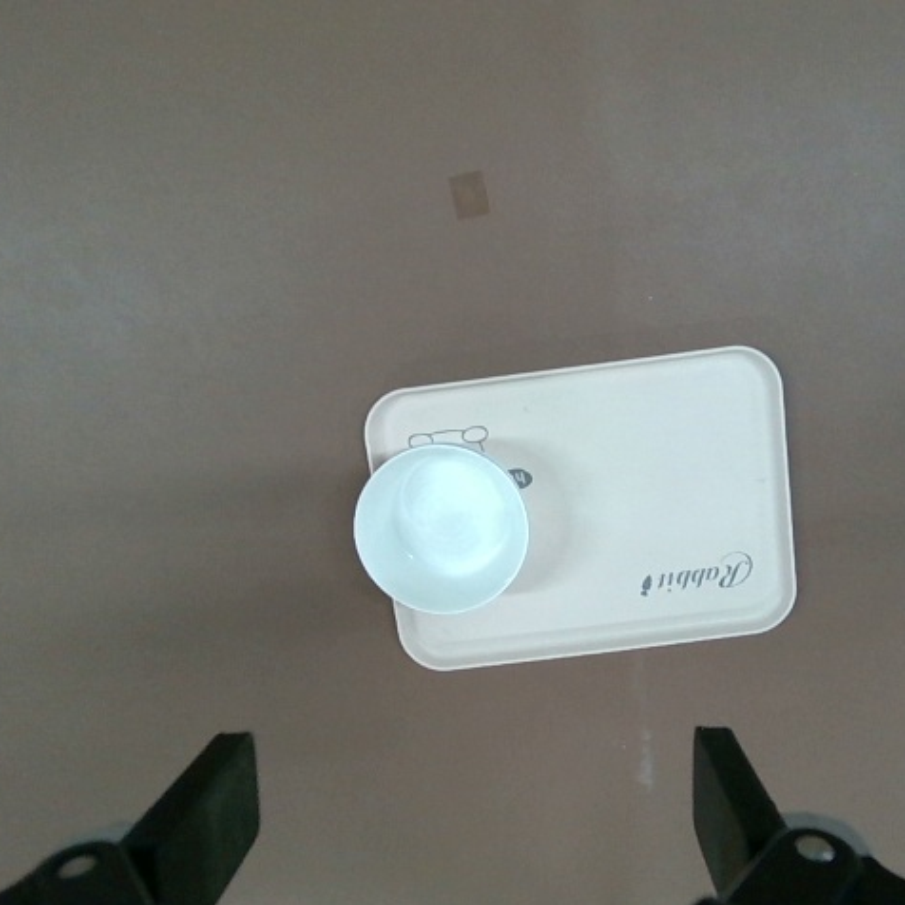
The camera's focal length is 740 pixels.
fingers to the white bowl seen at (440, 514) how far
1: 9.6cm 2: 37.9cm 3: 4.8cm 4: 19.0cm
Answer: 2: 37.9cm
